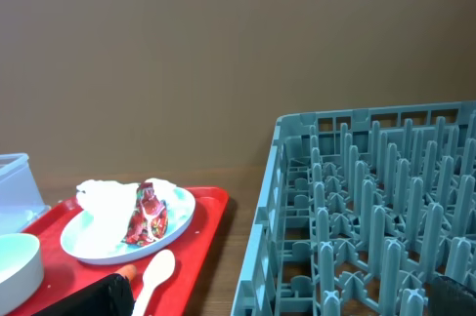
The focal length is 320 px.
**Question:** Say whether the arm needs to shift left or right to align with the spoon at (147, 284). Tell me briefly.
**Answer:** My answer: left.

**Question:** Along the approach vector, what's the offset from the TCP to the spoon at (147, 284)? Report lengths in cm. Tell me briefly.
**Answer:** About 19.5 cm, forward only.

